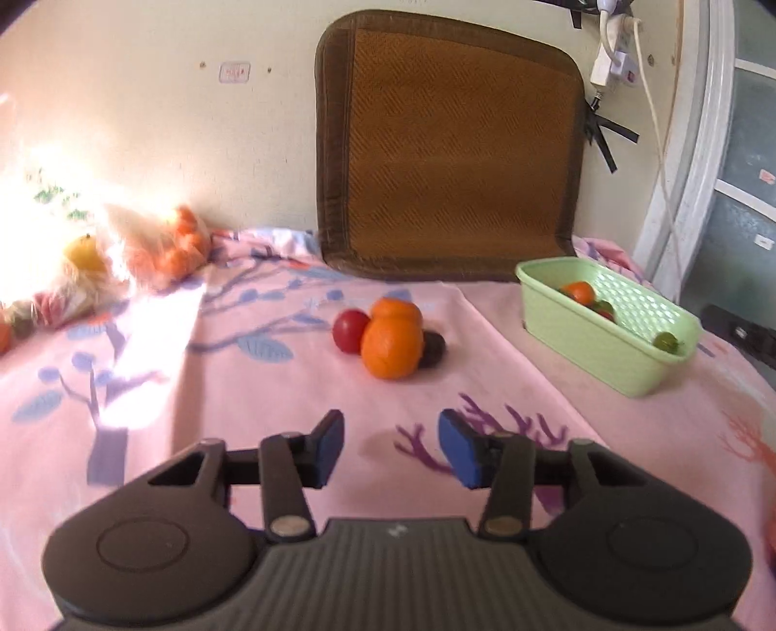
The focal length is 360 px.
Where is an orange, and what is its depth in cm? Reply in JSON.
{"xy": [392, 342], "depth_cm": 20.6}
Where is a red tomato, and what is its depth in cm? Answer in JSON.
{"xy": [348, 327], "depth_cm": 23.3}
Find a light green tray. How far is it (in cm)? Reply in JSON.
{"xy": [618, 353], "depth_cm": 23.2}
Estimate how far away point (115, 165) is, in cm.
28.5
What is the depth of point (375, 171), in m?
0.388
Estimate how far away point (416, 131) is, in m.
0.375
